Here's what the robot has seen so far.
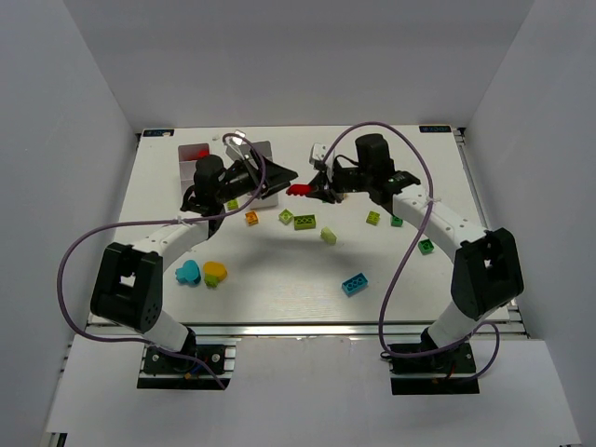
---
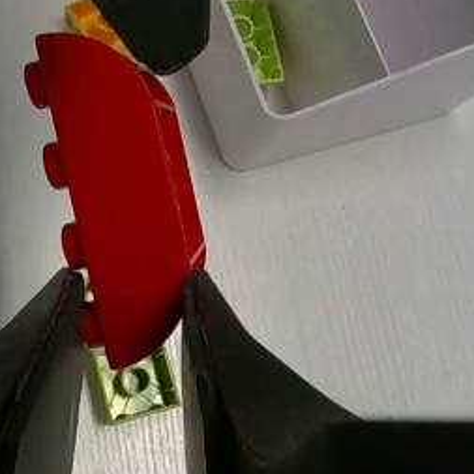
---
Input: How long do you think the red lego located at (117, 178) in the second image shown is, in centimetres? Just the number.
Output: 5.8
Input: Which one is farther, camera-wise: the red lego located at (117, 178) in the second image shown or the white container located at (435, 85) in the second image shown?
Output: white container
